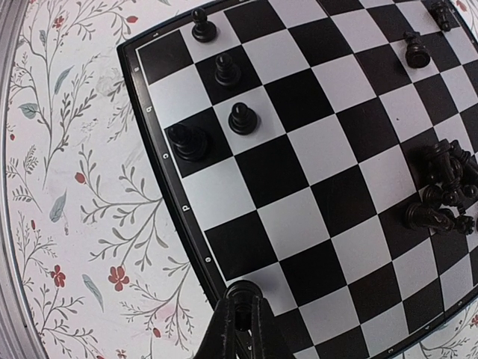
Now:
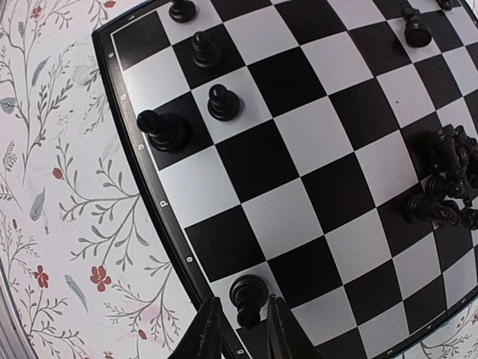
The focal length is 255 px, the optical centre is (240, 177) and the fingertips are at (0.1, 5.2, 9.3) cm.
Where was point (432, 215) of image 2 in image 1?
[428, 220]
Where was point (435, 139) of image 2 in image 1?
[431, 152]
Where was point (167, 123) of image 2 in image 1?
[193, 135]
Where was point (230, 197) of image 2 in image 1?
[247, 203]
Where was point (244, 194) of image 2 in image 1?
[260, 200]
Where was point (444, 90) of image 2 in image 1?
[442, 107]
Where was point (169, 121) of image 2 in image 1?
[194, 133]
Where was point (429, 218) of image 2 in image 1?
[425, 223]
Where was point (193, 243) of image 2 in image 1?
[211, 244]
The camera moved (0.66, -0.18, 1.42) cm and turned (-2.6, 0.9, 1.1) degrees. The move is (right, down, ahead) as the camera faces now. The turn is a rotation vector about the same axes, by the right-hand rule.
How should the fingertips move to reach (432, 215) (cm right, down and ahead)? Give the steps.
In image 1: (428, 220)
Lens distortion: too large to triangulate
Estimated depth ≈ 9.8 cm
Right of the camera ≈ 9.3 cm
Down from the camera ≈ 1.8 cm
Offset = (right, down, depth) - fingertips = (9.3, 1.8, 9.8) - (0.1, 5.2, 9.3) = (9.2, -3.4, 0.5) cm
Between the fingers? no
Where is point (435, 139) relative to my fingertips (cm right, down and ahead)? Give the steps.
In image 1: (431, 152)
Lens distortion: too large to triangulate
Estimated depth ≈ 10.6 cm
Right of the camera ≈ 10.2 cm
Down from the camera ≈ -2.0 cm
Offset = (right, down, depth) - fingertips = (10.2, -2.0, 10.6) - (0.1, 5.2, 9.3) = (10.1, -7.2, 1.3) cm
Between the fingers? no
